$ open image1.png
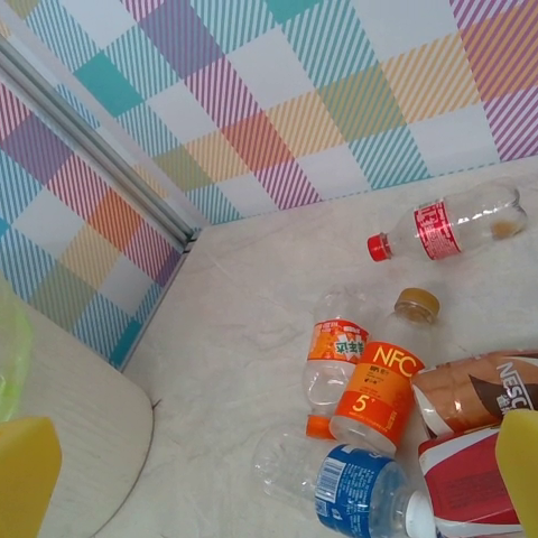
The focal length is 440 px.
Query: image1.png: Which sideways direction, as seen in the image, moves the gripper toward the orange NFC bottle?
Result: right
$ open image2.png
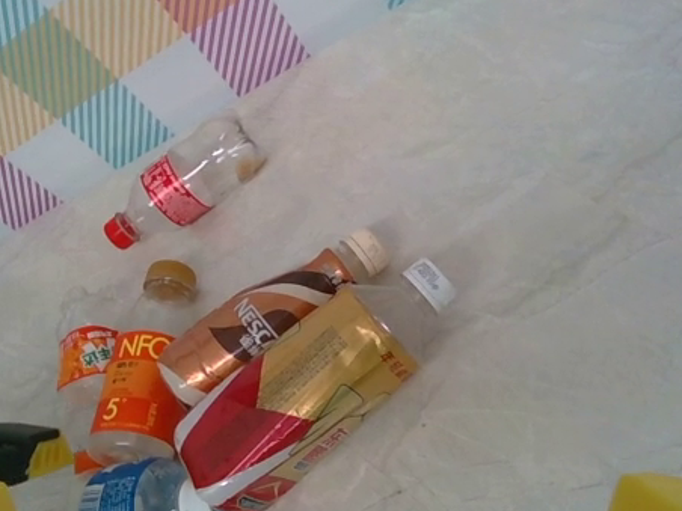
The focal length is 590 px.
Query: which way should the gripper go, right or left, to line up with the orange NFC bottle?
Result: left
